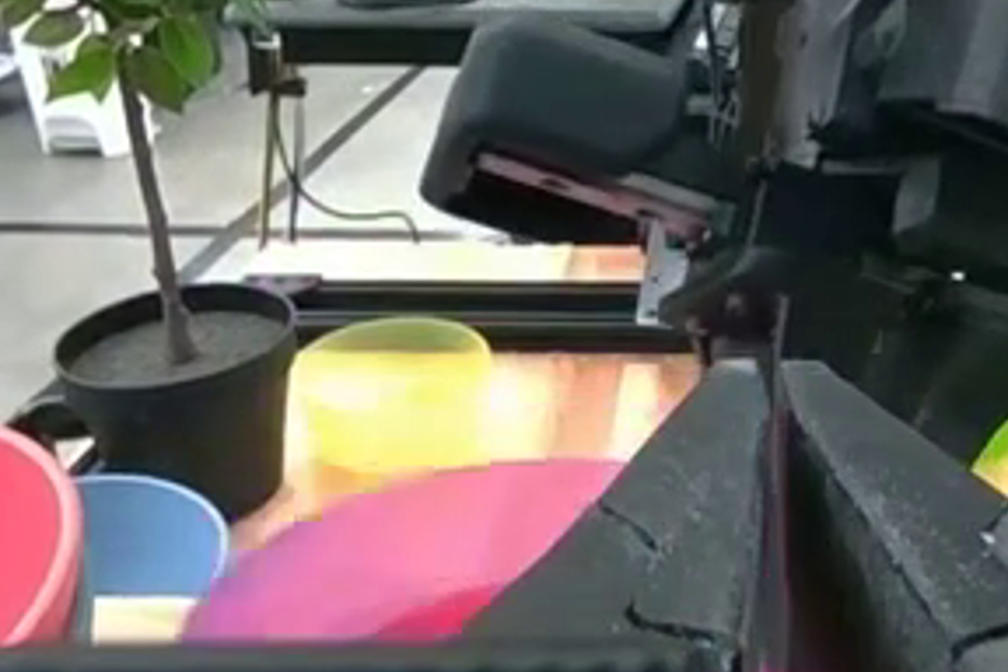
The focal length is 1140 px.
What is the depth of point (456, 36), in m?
1.141
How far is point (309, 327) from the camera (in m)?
0.778
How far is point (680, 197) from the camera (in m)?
0.217
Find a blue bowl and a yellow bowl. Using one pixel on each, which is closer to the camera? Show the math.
Blue bowl: at (155, 533), depth ≈ 50.0 cm
Yellow bowl: at (390, 379), depth ≈ 71.6 cm
Depths: 50.0 < 71.6
Closer: blue bowl
